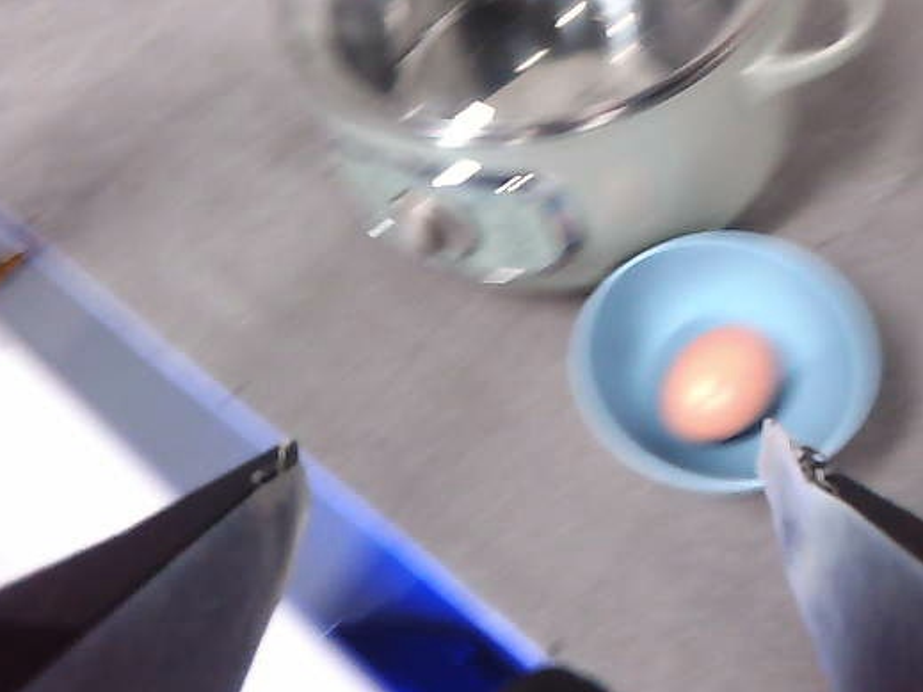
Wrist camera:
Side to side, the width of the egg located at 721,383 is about 0.06m.
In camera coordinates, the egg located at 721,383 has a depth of 0.35m.
